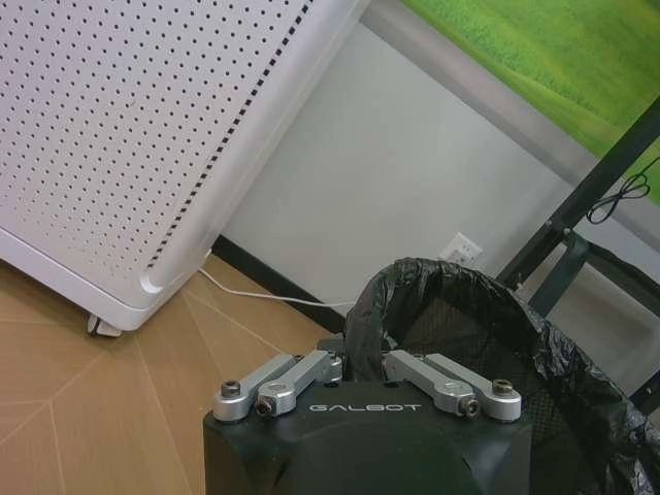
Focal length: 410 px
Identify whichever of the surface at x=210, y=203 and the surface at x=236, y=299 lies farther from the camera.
surface at x=236, y=299
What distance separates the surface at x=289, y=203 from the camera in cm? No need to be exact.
107
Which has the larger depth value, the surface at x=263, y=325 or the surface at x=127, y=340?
surface at x=263, y=325
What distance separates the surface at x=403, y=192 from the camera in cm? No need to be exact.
104
